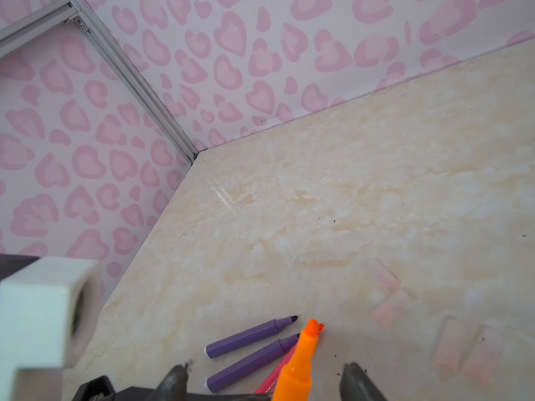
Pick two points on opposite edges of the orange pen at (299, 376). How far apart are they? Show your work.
Real span ≈ 1.4 cm
Edges: (281, 370), (312, 380)
Span in the image = √((312 − 281)² + (380 − 370)²) = 33 px
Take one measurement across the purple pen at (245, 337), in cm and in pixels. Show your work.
Real span ≈ 11.8 cm
Edges: (206, 353), (297, 318)
Span in the image = √((297 − 206)² + (353 − 318)²) = 97 px
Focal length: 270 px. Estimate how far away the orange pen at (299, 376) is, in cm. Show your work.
Depth = focal length × real span / span in the image = 270 × 1.4 / 33 = 11.5 cm
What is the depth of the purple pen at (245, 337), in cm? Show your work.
Depth = focal length × real span / span in the image = 270 × 11.8 / 97 = 32.8 cm
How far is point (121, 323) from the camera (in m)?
0.47
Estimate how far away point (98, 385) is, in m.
0.15
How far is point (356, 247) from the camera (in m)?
0.32
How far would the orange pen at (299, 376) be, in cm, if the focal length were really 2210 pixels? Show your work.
Depth = focal length × real span / span in the image = 2210 × 1.4 / 33 = 93.8 cm
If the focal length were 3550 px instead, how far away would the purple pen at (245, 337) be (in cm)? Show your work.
Depth = focal length × real span / span in the image = 3550 × 11.8 / 97 = 431.9 cm
